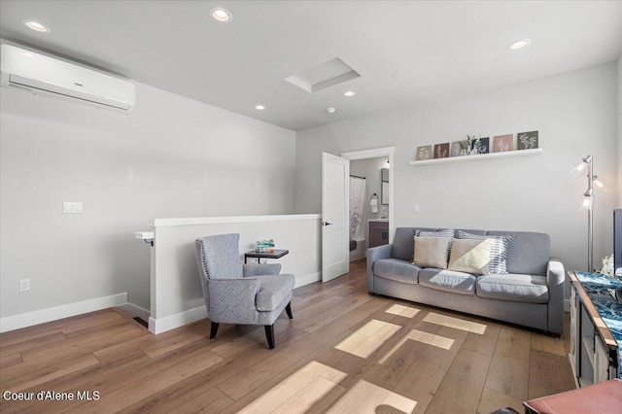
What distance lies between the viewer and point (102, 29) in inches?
95.3

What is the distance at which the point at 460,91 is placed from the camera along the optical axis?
3.68m

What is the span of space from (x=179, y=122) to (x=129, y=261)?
1.95 metres

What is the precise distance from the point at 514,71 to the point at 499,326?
276cm

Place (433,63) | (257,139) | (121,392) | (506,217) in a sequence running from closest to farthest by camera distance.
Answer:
(121,392) → (433,63) → (506,217) → (257,139)

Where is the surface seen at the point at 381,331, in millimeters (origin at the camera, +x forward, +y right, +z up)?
(2656, 668, -1184)

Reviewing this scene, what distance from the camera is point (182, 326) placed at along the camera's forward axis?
282cm

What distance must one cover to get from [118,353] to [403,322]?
2598 mm

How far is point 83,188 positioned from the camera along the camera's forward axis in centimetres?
312

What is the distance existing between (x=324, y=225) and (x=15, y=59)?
3.79 metres

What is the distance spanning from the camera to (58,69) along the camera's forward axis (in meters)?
2.63

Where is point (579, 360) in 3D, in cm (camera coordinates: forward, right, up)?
(175, 167, -95)

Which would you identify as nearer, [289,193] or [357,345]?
[357,345]

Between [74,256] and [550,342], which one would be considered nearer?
[550,342]

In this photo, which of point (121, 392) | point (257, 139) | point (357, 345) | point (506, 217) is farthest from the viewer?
point (257, 139)

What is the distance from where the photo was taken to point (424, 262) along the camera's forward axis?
3.43 meters

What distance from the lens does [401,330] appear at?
2682mm

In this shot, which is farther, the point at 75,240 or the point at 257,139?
the point at 257,139

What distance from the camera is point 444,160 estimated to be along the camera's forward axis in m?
3.88

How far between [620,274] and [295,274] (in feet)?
10.7

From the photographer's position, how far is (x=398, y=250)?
3951mm

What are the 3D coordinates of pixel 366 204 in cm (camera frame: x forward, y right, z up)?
(664, 132, 6)

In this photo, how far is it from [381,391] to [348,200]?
11.5ft
